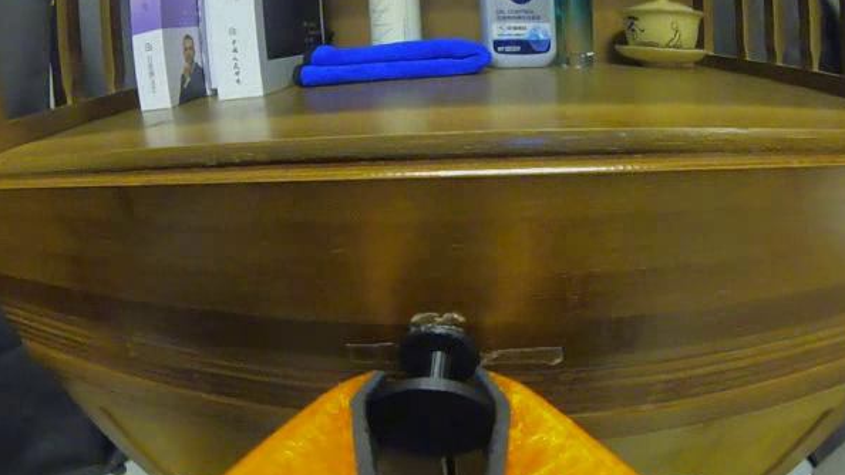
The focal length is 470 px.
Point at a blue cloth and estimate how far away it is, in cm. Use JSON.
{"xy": [445, 57], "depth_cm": 31.4}
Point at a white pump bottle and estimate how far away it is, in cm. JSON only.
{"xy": [394, 10], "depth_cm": 34.5}
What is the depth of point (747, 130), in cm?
14.1
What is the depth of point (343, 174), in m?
0.15
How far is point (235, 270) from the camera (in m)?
0.16
